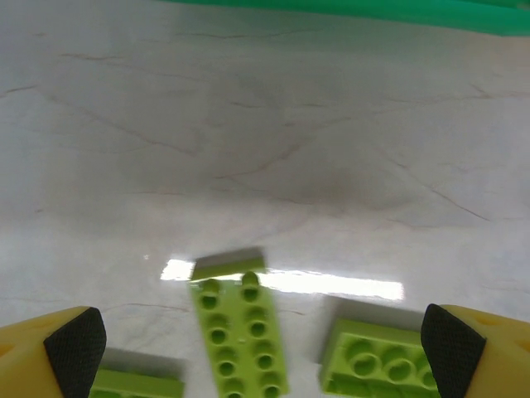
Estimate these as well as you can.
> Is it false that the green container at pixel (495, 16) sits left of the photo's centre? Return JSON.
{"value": "yes"}
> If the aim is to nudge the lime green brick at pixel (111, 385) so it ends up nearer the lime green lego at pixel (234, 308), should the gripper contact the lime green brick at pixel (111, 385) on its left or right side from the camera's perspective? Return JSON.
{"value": "left"}
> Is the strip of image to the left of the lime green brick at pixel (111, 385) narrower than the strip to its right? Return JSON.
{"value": "yes"}
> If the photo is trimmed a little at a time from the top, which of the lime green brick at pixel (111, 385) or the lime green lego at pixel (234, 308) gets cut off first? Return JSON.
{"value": "the lime green lego"}
